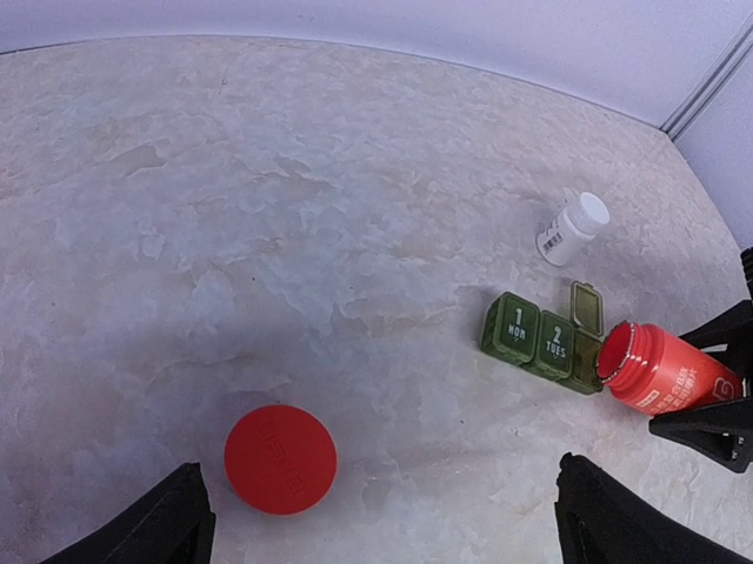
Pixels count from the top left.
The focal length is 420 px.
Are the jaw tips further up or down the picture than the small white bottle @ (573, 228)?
Down.
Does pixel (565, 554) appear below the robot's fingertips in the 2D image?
Yes.
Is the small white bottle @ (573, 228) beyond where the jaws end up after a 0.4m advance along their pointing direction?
no
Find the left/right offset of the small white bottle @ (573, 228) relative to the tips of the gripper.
6in right.
